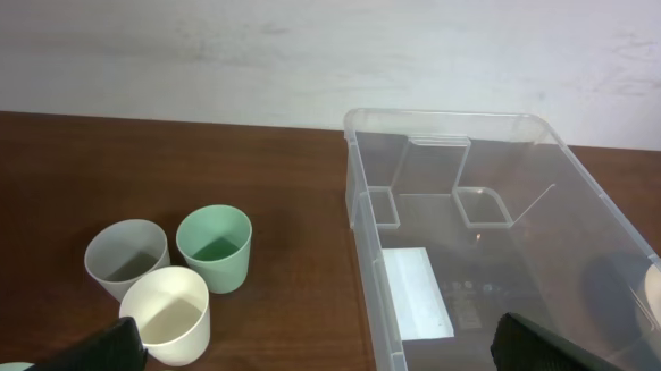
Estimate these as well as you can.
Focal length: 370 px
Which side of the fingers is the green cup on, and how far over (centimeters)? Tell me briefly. 13 cm to the left.
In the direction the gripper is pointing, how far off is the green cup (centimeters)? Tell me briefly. Still 30 cm.
